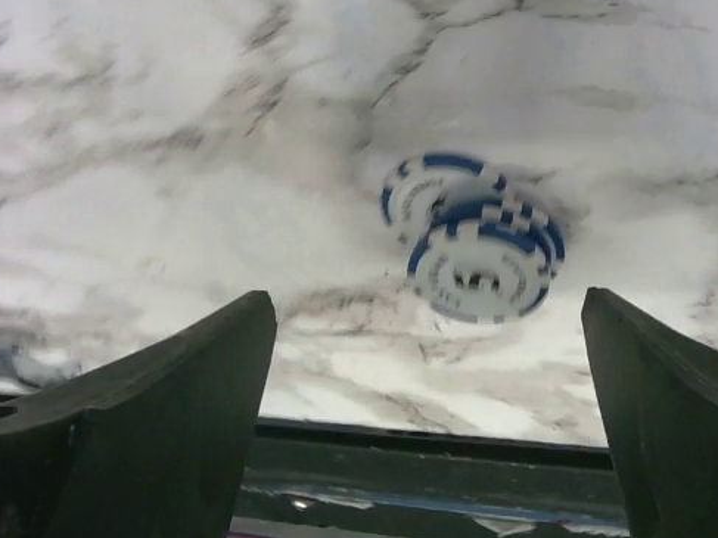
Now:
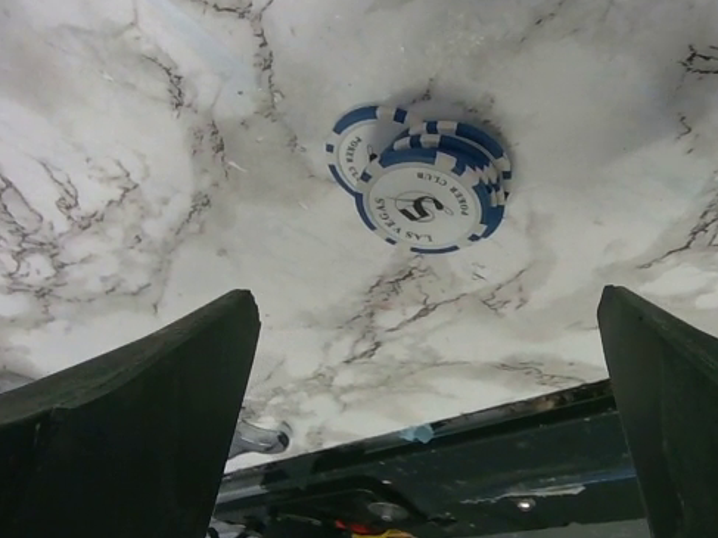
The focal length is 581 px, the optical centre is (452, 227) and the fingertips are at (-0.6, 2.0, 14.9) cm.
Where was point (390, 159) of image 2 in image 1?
[487, 231]
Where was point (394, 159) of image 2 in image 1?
[491, 233]
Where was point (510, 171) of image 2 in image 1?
[557, 273]
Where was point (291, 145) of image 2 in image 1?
[356, 146]
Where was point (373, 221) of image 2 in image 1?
[418, 271]
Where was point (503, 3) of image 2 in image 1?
[668, 154]
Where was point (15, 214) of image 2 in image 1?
out of view
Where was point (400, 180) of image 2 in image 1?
[482, 253]
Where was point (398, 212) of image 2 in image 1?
[451, 275]
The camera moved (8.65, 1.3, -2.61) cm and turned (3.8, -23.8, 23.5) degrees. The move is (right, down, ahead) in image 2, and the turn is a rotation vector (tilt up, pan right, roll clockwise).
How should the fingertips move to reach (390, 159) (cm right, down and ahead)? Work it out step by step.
Match in image 1: (487, 231)
Lens distortion: small
With the camera's turn undone = (487, 231) rotated by (-3.8, 23.8, -23.5) degrees = (751, 202)
Disparity in x = 751 − 390 = 361 px
Pixels from centre = 751 − 452 = 299 px
Depth = (focal length × move right − pixels from centre × move ahead) ÷ disparity = (581 × 8.65 − 299 × (-2.61)) ÷ 361 = (5025.65 − (-780.39)) ÷ 361 = 5806.04 ÷ 361 = 16.1 cm
Right of the camera = (x − centre x) × depth ÷ focal length = (390 − 452) × 16.1 ÷ 581 = -1.7 cm
Down from the camera = (y − centre y) × depth ÷ focal length = (159 − 227) × 16.1 ÷ 581 = -1.9 cm
From the fingertips = (right, down, depth) − fingertips = (-1.7, -1.9, 16.1) − (-0.6, 2.0, 14.9) = (-1.1, -3.9, 1.2) cm
Between the fingers? no
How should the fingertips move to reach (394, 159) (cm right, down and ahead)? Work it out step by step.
Match in image 1: (491, 233)
Lens distortion: small
With the camera's turn undone = (491, 233) rotated by (-3.8, 23.8, -23.5) degrees = (757, 202)
Disparity in x = 757 − 394 = 363 px
Pixels from centre = 757 − 452 = 305 px
Depth = (focal length × move right − pixels from centre × move ahead) ÷ disparity = (581 × 8.65 − 305 × (-2.61)) ÷ 363 = (5025.65 − (-796.05)) ÷ 363 = 5821.7 ÷ 363 = 16.0 cm
Right of the camera = (x − centre x) × depth ÷ focal length = (394 − 452) × 16.0 ÷ 581 = -1.6 cm
Down from the camera = (y − centre y) × depth ÷ focal length = (159 − 227) × 16.0 ÷ 581 = -1.9 cm
From the fingertips = (right, down, depth) − fingertips = (-1.6, -1.9, 16.0) − (-0.6, 2.0, 14.9) = (-1.0, -3.9, 1.1) cm
Between the fingers? no
